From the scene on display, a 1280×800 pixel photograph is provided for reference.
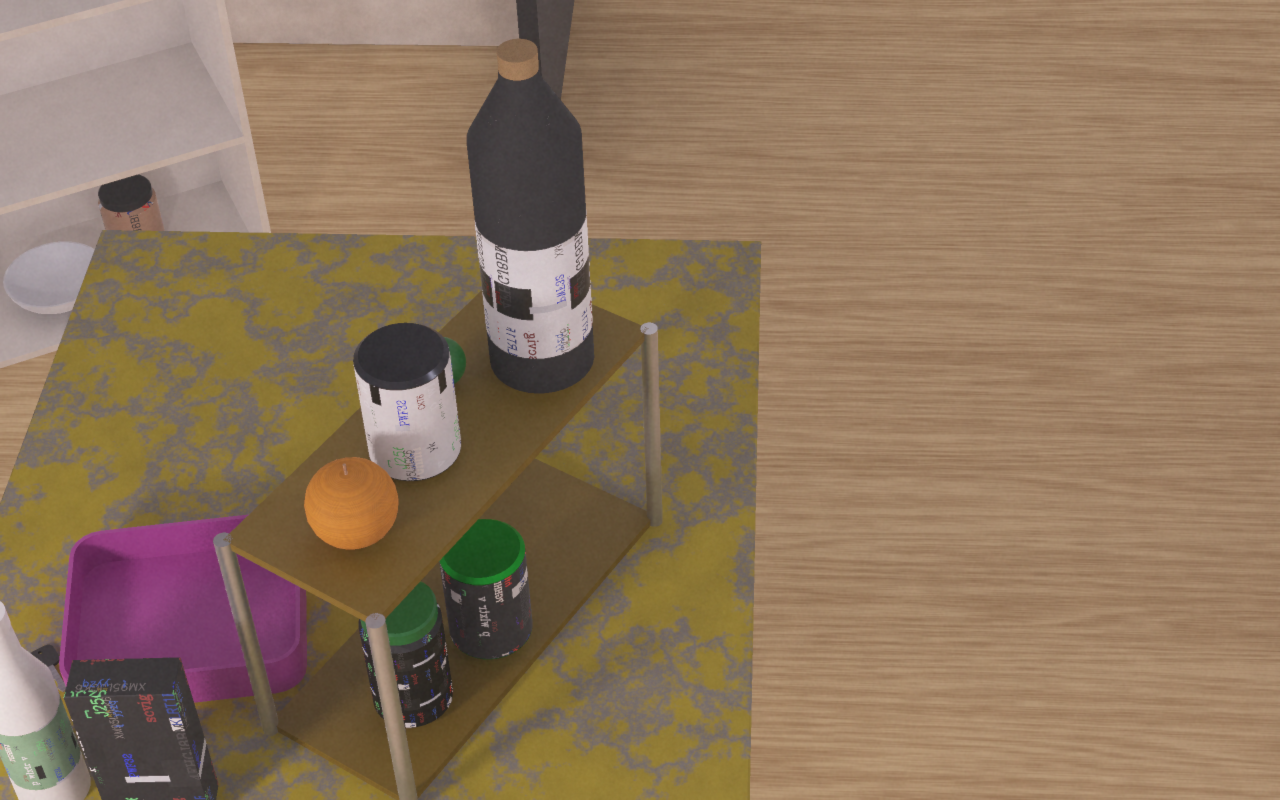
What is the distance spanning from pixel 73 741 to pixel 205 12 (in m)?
1.483

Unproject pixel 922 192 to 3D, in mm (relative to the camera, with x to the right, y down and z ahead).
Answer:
(451, -331, 3247)

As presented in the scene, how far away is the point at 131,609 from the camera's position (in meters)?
1.843

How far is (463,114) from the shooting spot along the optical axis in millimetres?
3422

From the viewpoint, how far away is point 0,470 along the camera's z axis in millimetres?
2865

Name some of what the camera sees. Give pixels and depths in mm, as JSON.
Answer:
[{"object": "can", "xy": [487, 590], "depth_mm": 1714}]

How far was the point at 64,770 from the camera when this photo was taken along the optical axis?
1662mm

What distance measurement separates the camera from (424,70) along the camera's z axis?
3513mm

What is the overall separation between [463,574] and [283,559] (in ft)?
0.650

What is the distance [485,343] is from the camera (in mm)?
1724

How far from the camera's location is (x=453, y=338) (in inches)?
68.08

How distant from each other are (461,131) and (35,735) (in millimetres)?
1920

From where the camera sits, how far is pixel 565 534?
188.6 centimetres

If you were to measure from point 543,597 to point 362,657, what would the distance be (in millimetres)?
170

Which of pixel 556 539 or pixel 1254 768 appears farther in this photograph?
pixel 1254 768

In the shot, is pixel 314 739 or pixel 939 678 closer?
pixel 314 739

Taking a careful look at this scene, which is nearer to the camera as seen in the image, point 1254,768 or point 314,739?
point 314,739

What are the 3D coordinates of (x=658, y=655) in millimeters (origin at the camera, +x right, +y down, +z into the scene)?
(16, 225, 1794)
